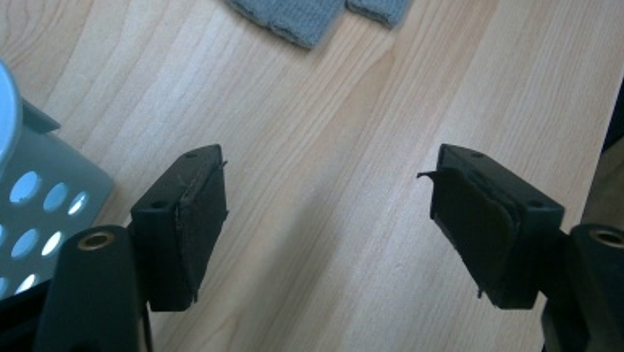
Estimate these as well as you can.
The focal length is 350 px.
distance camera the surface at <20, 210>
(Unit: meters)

The camera is 0.091 m from the surface at <20, 210>.

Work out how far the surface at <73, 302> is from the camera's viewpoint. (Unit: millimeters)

The surface at <73, 302> sits about 56 mm away.

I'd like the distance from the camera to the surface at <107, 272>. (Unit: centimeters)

Roughly 6.3 cm from the viewpoint.

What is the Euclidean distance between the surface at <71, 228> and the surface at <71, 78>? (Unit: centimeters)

Around 7.0 cm, point to point.

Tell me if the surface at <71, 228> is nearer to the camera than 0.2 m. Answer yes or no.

Yes.

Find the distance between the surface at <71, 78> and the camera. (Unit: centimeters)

I'd say 15.1 cm.

